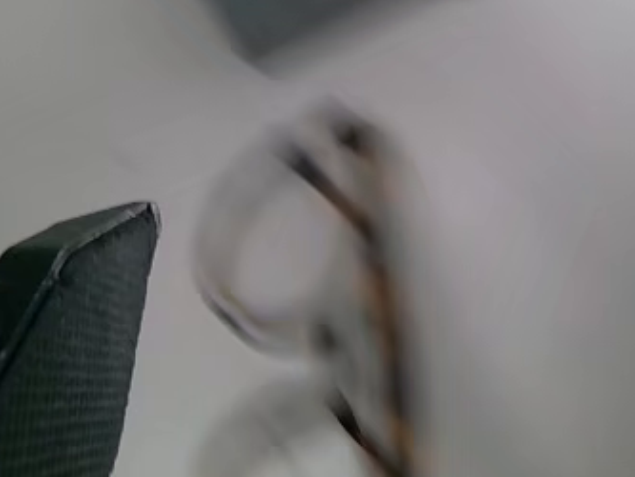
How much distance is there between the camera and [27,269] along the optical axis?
2.86 inches

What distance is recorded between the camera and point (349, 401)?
0.171 m

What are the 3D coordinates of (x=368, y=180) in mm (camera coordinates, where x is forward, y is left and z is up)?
(192, -13, 15)

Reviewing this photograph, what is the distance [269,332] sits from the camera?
17.8cm

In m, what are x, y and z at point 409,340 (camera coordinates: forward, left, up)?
(0.175, -0.021, -0.023)

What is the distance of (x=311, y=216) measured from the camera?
190 mm

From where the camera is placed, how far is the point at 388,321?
0.581 feet

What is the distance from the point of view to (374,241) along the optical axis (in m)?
0.186

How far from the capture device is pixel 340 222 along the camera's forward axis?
189mm

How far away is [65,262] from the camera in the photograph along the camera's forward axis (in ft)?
0.245

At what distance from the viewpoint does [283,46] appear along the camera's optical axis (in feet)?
0.695
